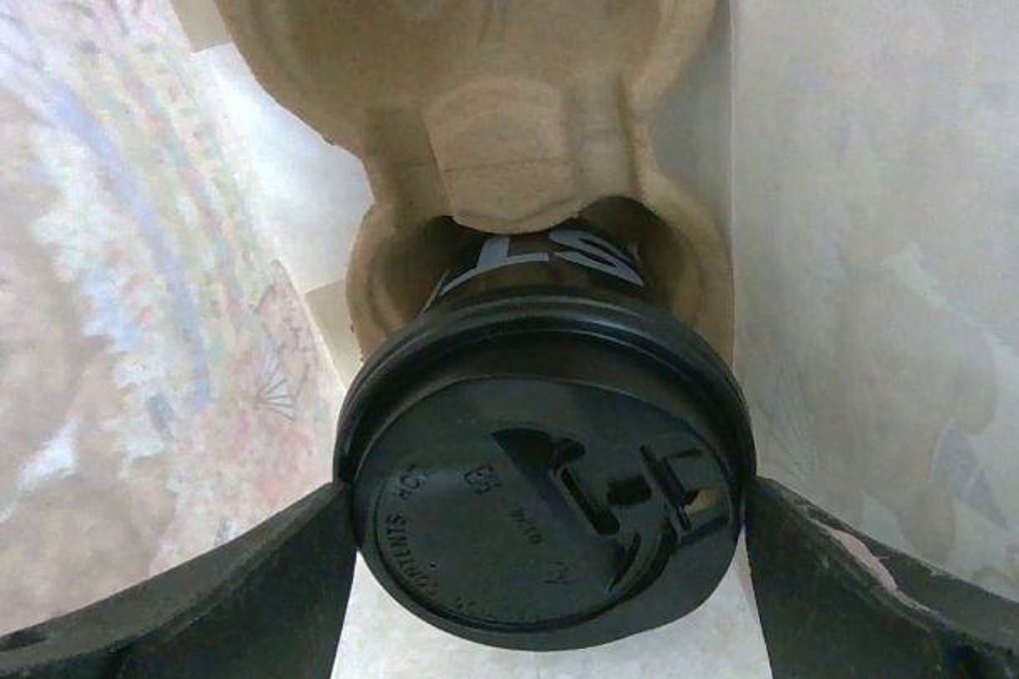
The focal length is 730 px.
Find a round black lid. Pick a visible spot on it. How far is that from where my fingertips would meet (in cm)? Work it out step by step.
Where the fingertips would meet: at (550, 492), depth ≈ 14.9 cm
Round black lid: at (546, 459), depth ≈ 13.0 cm
Forward = object depth - fingertip depth = 13.0 - 14.9 = -1.9 cm
Right of the fingertips ≈ -0.1 cm
Down from the fingertips ≈ -0.8 cm
Straight-line distance = sqrt(forward^2 + right^2 + down^2) = sqrt((-1.9)^2 + (-0.1)^2 + (-0.8)^2) = 2.1 cm
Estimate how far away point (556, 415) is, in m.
0.125
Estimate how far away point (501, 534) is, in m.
0.138
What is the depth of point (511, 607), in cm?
14.9
